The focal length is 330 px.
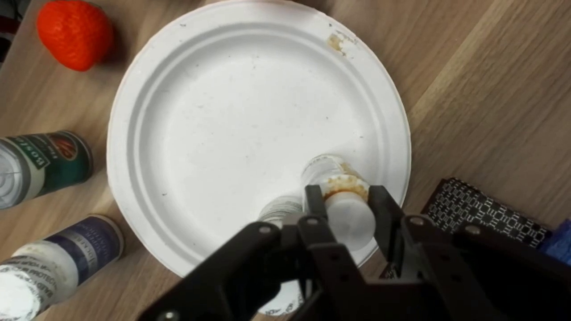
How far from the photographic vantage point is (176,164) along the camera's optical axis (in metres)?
0.258

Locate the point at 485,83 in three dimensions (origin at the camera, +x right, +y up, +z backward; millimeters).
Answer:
(139, 55, -230)

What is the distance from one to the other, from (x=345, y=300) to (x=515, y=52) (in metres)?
0.231

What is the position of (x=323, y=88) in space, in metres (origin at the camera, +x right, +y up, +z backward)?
(0.025, 0.051, -0.228)

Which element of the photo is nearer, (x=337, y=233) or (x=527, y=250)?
(x=527, y=250)

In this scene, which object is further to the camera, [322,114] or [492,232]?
[322,114]

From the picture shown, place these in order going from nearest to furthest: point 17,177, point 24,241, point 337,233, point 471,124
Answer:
point 337,233 < point 17,177 < point 471,124 < point 24,241

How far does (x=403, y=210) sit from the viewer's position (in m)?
0.252

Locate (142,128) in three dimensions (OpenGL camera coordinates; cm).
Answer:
(-10.8, 2.5, -24.5)

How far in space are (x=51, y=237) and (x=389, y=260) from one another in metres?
0.221

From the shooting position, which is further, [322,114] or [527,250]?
[322,114]

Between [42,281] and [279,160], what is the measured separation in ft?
0.552

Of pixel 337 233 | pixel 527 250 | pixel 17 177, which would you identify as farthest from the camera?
pixel 17 177

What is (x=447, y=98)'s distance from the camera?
0.234 m

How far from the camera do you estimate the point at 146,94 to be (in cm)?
23.5

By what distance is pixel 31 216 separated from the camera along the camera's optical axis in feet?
0.919

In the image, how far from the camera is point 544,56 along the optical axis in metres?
0.223

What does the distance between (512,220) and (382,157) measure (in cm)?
8.3

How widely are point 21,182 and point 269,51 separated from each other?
0.586 ft

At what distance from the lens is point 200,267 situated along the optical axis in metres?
0.100

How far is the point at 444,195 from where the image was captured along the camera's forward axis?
21.9 cm

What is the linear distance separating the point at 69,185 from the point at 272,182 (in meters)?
0.156

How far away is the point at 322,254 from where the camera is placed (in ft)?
0.325
